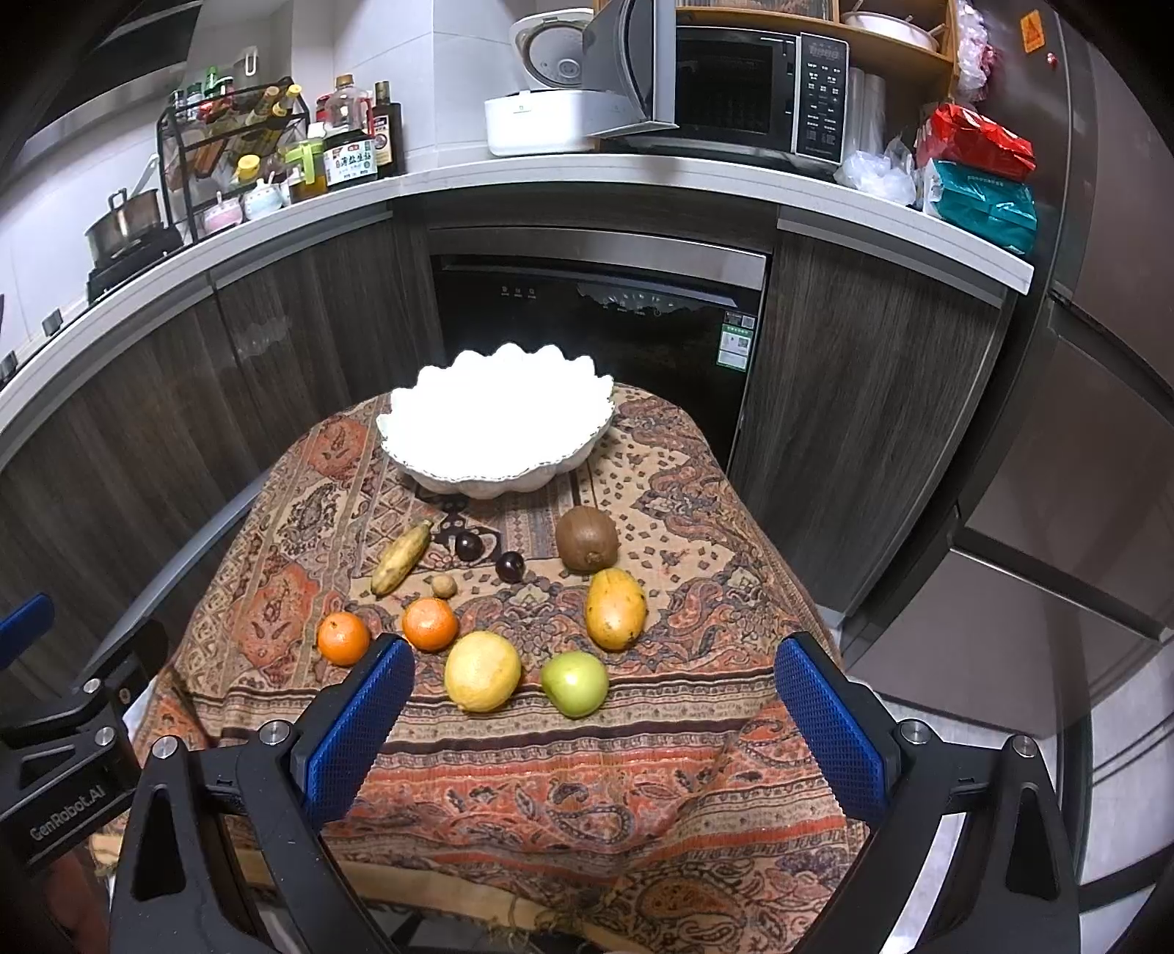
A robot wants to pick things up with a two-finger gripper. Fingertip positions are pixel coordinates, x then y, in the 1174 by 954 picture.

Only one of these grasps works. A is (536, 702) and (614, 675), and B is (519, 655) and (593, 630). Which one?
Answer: A

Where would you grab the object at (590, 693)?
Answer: [[530, 694], [620, 686]]

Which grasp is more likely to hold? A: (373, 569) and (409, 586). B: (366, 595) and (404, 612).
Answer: A

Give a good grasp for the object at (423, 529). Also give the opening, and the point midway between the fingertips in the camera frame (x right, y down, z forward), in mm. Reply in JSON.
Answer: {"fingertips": [[379, 550], [432, 565]], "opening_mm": 67, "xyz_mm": [-187, 53, 422]}

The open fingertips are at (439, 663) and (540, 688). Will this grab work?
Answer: Yes

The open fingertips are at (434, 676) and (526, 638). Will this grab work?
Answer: Yes

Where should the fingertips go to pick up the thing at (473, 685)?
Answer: [[439, 702], [534, 658]]

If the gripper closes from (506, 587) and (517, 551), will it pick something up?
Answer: Yes

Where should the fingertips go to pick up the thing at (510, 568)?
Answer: [[486, 574], [535, 563]]

